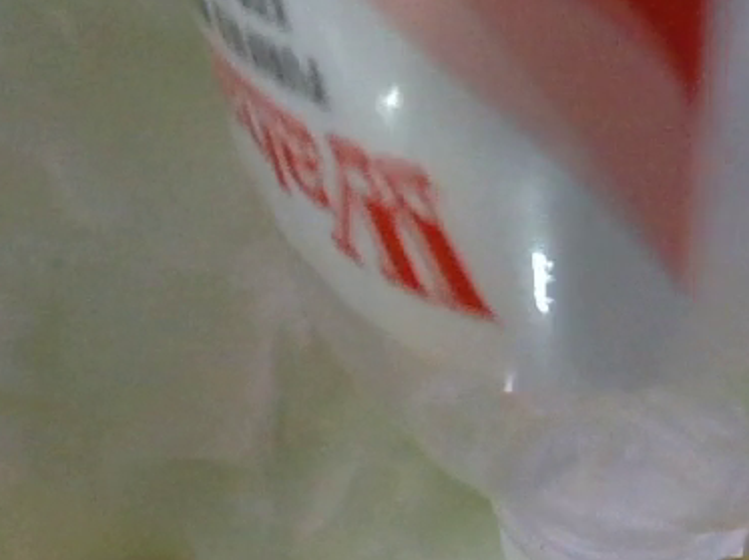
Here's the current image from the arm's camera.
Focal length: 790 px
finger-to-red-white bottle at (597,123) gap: 5.3 centimeters.
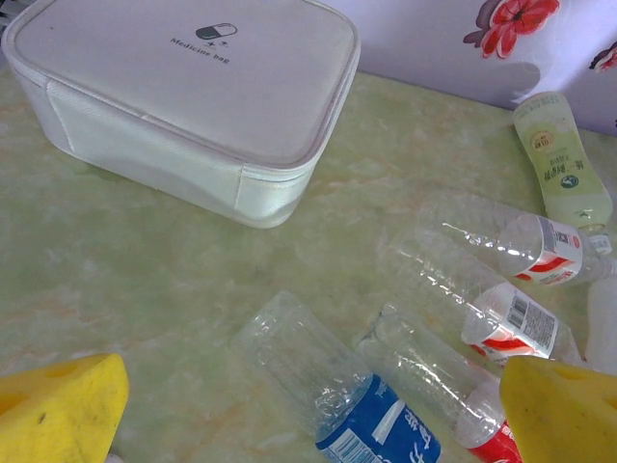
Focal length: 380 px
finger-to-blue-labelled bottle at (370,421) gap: 19.4 centimeters.
